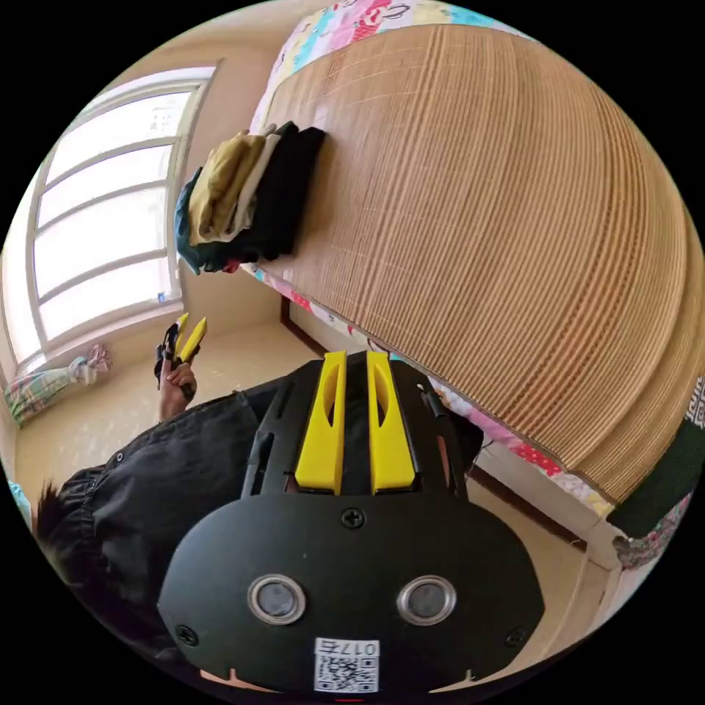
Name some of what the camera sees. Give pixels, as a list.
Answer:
- pants (183,238)

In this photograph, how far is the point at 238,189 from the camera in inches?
11.10
